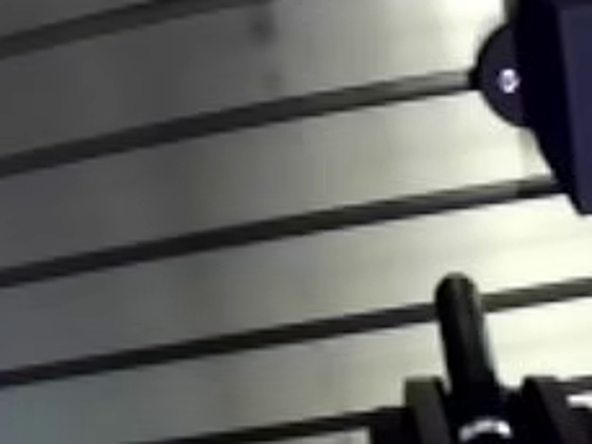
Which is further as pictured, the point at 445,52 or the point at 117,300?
the point at 117,300

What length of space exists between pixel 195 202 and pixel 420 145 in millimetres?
96

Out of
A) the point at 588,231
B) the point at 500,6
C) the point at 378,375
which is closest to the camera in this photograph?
the point at 500,6

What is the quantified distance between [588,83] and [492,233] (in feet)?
0.36

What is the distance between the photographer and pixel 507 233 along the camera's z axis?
0.42 meters

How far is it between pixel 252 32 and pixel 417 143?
0.08 meters

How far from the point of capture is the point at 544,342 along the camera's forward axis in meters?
0.43

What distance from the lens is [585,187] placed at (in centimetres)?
33.3

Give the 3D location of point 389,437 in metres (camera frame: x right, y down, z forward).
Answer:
(0.015, 0.035, 0.160)

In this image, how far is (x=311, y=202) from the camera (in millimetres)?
413

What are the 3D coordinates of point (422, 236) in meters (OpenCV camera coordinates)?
(0.053, 0.006, 0.418)

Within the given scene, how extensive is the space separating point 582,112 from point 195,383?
0.719 ft

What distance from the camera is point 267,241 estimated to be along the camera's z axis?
421 millimetres

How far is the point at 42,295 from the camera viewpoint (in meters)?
0.43

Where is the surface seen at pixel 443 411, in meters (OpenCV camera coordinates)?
(0.024, 0.031, 0.159)

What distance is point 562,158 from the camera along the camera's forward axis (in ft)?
1.14

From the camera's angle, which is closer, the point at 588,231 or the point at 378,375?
the point at 588,231

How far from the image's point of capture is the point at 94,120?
40.2cm

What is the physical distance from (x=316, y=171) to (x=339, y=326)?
7.5 centimetres

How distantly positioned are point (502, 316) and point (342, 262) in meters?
0.08

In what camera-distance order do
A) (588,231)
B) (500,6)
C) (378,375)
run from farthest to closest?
(378,375) → (588,231) → (500,6)

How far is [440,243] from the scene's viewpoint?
41.8 cm

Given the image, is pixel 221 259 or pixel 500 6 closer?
pixel 500 6
